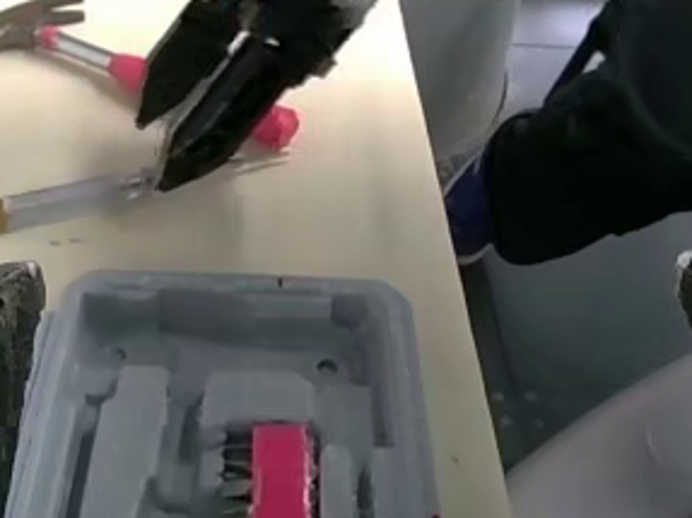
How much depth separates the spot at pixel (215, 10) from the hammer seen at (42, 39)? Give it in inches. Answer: Just about 4.4 in.
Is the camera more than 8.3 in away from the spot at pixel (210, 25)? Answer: Yes.
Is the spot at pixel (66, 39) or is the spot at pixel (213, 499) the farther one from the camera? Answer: The spot at pixel (66, 39) is more distant.
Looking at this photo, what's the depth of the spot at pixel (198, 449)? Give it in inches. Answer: Depth: 10.9 in.
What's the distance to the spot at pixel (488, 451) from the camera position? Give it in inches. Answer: Close to 11.8 in.
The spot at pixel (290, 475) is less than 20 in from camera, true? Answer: Yes.
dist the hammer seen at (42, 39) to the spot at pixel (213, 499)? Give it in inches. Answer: Around 11.4 in.
